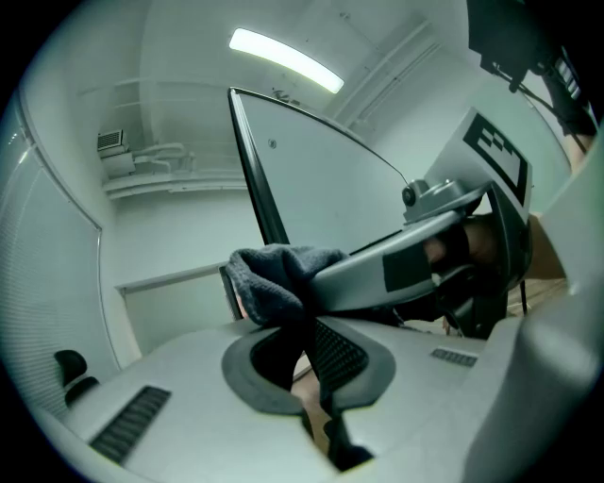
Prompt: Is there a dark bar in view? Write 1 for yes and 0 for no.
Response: 1

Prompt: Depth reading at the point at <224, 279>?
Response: 1.67 metres.

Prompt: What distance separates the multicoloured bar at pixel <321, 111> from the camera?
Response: No multicoloured bar in this image.

